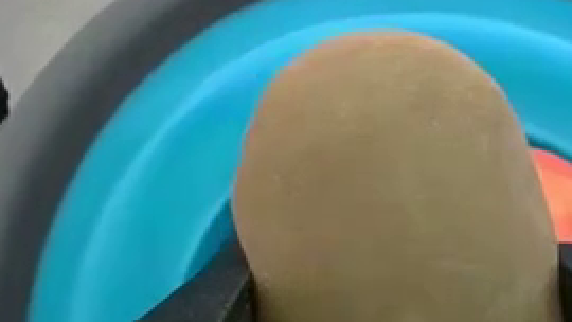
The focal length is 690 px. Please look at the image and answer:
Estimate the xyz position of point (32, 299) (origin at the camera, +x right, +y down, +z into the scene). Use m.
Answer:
(-0.045, 0.025, 0.126)

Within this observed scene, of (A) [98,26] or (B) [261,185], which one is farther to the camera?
(A) [98,26]

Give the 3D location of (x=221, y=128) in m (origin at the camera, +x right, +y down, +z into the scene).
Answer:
(-0.015, -0.008, 0.163)

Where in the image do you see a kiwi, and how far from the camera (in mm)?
(399, 270), 88 mm

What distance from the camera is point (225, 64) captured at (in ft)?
0.530

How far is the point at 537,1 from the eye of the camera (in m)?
0.174

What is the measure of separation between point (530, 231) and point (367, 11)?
95 mm

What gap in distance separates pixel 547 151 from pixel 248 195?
0.377 ft

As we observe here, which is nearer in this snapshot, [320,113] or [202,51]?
[320,113]

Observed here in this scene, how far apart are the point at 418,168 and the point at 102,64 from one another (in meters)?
0.078

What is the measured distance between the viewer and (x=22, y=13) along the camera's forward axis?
1.618 metres

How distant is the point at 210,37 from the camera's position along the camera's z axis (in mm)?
157

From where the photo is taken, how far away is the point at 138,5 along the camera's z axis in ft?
0.493

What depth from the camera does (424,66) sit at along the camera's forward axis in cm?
9.6

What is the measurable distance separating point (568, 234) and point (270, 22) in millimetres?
86

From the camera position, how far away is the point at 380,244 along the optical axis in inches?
3.51

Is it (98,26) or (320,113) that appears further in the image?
(98,26)

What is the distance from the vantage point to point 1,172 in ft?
0.422
